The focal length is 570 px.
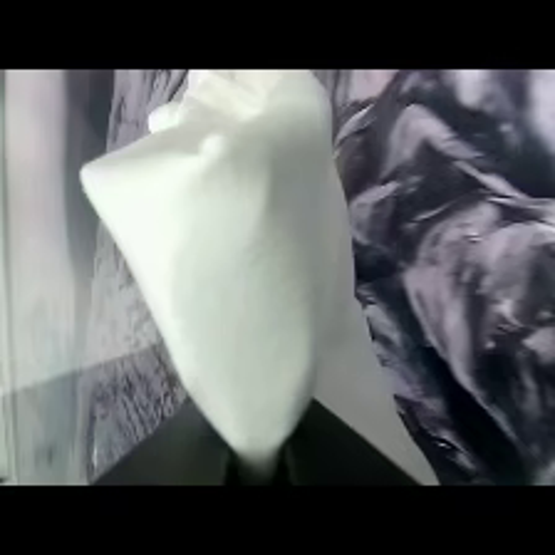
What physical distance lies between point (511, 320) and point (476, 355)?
1.02 inches

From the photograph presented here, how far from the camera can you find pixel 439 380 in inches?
11.81

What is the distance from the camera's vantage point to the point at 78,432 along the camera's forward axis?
0.804 meters

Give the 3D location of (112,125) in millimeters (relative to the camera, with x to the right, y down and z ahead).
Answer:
(-124, -176, 545)

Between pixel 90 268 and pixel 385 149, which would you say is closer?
pixel 385 149

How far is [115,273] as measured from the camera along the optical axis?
24.59 inches

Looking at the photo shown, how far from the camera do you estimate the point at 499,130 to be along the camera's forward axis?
252mm

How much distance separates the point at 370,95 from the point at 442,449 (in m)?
0.193

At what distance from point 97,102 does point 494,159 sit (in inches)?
16.39

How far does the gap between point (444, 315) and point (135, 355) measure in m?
0.403

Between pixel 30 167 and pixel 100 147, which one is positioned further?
pixel 30 167

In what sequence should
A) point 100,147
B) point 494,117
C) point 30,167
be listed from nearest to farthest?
point 494,117, point 100,147, point 30,167

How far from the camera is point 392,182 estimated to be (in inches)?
11.83

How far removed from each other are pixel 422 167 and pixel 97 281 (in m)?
0.464

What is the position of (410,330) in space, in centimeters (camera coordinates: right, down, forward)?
(9.1, 1.2, 30.9)

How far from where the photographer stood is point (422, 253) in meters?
0.294

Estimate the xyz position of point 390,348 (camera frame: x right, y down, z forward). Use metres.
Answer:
(0.083, 0.022, 0.321)

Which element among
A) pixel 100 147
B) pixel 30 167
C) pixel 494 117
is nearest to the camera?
pixel 494 117

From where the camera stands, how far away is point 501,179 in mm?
255

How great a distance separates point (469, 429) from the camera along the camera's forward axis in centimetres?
29.1

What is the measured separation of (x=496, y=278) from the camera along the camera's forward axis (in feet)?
0.872

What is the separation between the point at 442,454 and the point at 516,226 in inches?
5.00

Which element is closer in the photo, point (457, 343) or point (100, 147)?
point (457, 343)
